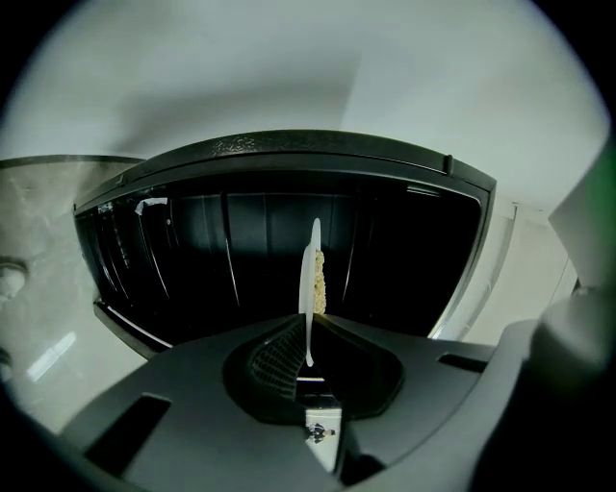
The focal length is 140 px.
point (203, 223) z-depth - 44.7 centimeters.
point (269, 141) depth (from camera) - 10.7 centimeters.
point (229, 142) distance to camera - 10.8 centimeters.
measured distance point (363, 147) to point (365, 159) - 1.0 centimeters.
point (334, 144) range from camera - 10.5 centimeters.
